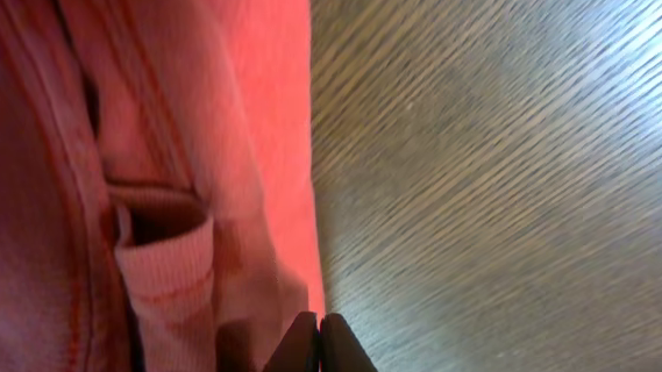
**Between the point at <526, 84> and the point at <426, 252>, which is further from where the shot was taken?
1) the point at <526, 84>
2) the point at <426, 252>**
2

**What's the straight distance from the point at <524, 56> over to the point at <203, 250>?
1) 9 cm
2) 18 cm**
1

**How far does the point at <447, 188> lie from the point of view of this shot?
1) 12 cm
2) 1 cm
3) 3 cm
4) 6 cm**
1

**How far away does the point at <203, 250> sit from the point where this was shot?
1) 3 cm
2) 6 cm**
2

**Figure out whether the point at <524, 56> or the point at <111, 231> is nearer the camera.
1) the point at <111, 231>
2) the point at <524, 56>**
1

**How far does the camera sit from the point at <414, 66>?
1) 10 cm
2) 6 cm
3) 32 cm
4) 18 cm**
1

